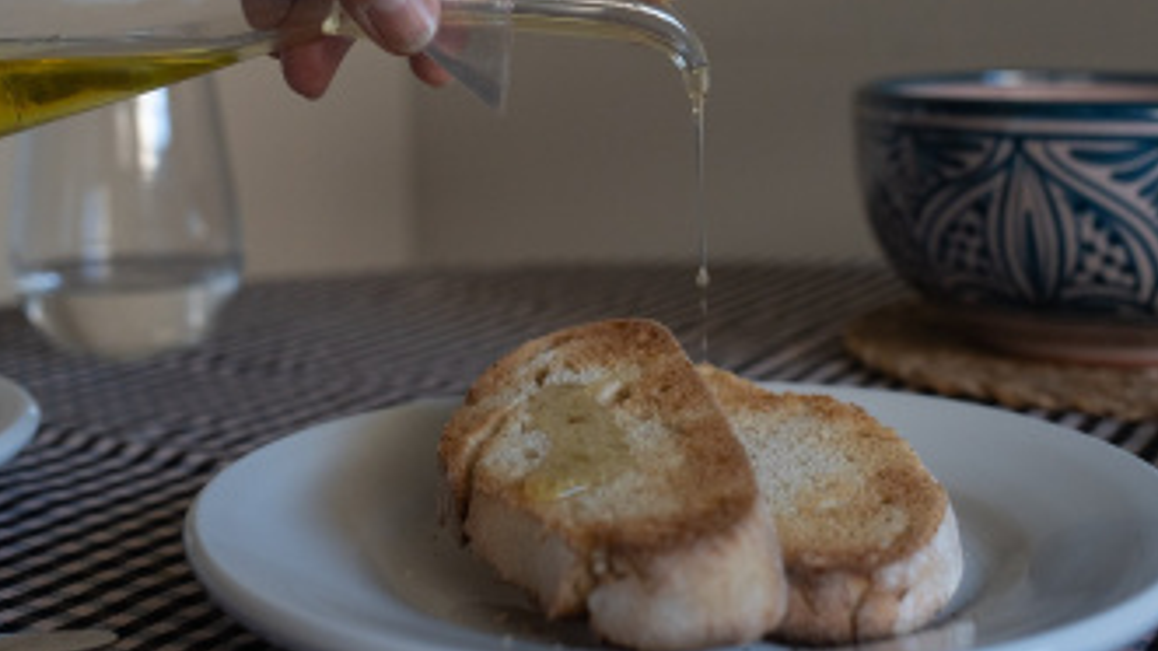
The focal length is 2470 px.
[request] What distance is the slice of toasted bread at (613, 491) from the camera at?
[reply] around 571 mm
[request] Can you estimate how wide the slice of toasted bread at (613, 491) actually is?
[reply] around 63 mm
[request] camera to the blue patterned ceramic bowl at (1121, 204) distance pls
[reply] around 806 mm
